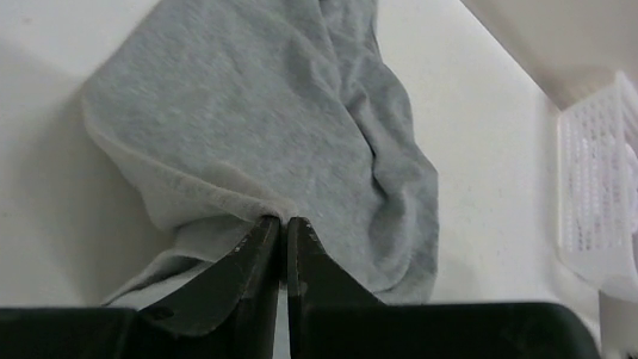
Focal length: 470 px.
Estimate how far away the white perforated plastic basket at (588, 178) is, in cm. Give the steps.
Real size: about 32.6 cm
Edges: (599, 90), (625, 298)
Apparent size = sqrt((625 - 599)^2 + (298 - 90)^2) = 210 px
Distance from the camera = focal length * real size / apparent size = 470 * 32.6 / 210 = 73.0 cm
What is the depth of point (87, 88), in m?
0.300
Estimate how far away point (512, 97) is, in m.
0.698
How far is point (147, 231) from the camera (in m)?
0.309
